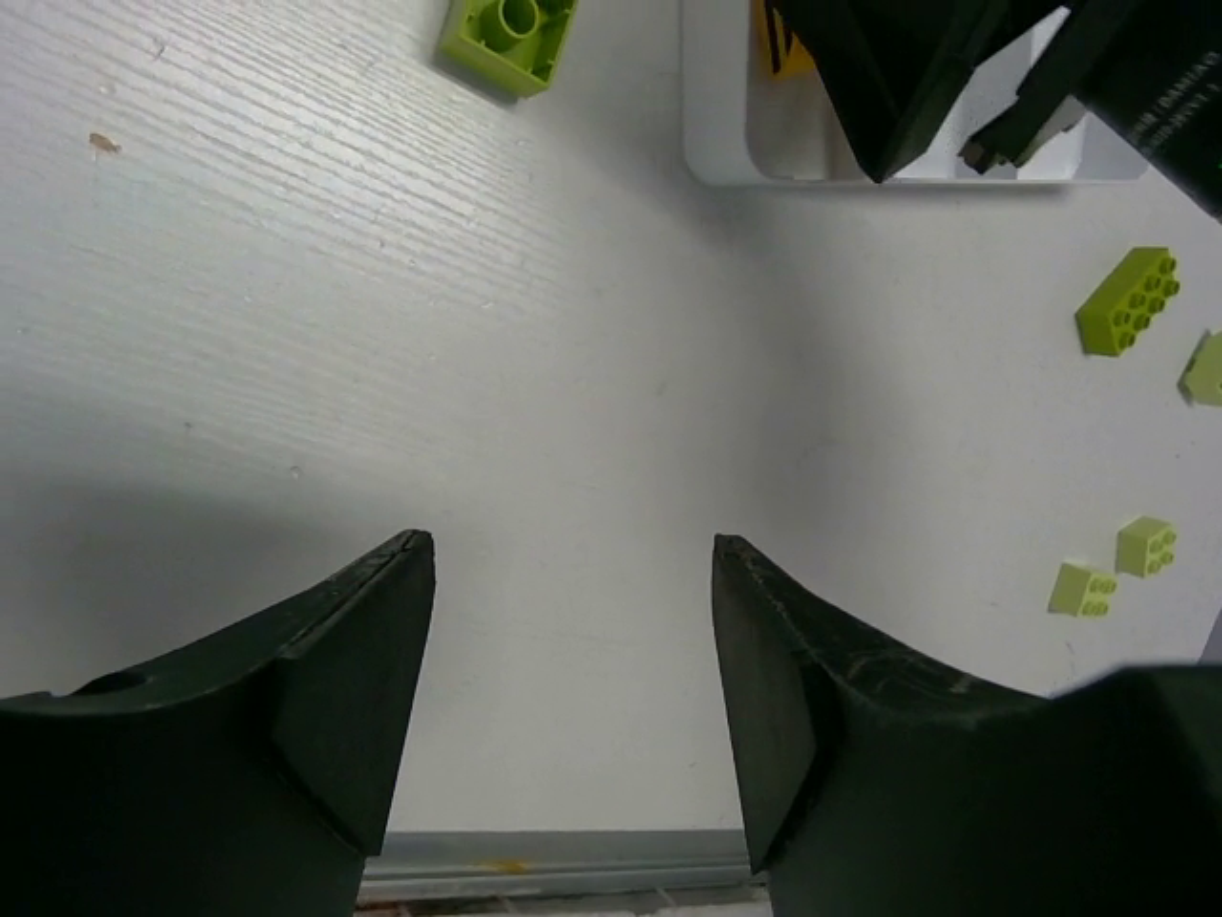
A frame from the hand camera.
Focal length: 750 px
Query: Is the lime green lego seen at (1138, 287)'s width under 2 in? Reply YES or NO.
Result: YES
